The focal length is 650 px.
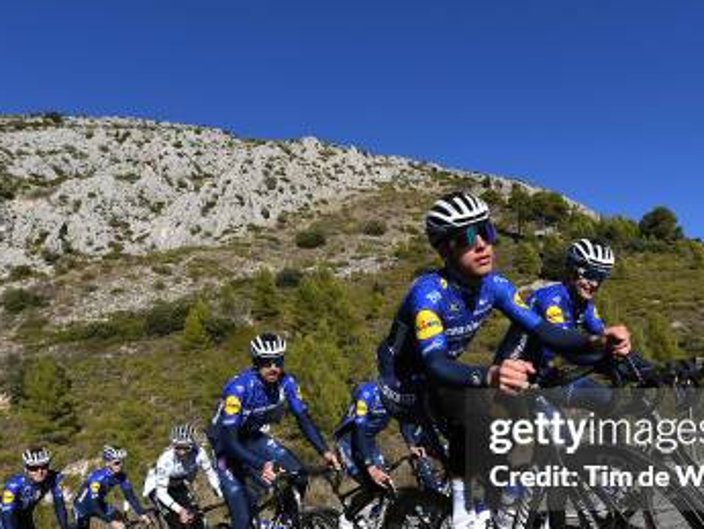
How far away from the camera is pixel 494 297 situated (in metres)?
4.13

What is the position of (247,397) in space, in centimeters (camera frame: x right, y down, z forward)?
(-112, 144, 696)

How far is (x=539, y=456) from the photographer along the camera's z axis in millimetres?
3632

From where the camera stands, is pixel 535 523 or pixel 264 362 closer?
pixel 535 523

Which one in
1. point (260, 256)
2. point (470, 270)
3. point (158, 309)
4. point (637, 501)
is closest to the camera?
point (637, 501)

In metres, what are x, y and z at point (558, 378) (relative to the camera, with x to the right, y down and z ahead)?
(1.16, 0.65, 3.64)

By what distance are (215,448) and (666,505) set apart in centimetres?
507

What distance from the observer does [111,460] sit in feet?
32.1

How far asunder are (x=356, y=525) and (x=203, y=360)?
41.7m

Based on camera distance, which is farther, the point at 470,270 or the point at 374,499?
the point at 374,499

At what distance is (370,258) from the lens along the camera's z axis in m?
74.9

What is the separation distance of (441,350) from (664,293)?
56175 millimetres

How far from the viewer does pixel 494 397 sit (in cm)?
380

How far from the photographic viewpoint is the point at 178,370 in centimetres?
4520

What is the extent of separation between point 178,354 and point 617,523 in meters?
48.2

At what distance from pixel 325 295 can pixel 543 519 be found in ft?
140

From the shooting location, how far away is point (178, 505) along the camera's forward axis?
880cm

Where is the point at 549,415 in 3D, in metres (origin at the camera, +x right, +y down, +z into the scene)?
(1.12, 0.86, 3.64)

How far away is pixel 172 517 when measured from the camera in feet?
30.3

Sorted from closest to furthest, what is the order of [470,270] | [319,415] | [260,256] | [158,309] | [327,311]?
[470,270]
[319,415]
[327,311]
[158,309]
[260,256]

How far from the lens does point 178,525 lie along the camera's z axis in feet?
29.4

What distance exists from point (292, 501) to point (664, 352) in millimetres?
27998

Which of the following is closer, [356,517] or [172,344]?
[356,517]
